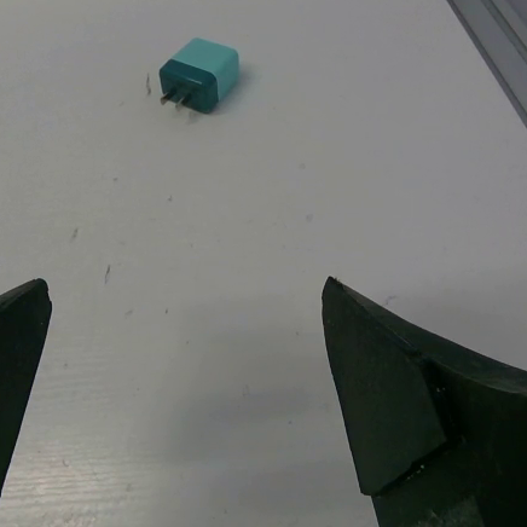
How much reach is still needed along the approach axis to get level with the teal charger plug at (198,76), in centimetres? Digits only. 21
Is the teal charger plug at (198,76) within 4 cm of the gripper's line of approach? No
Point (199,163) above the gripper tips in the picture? Yes
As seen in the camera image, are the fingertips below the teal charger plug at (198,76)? Yes
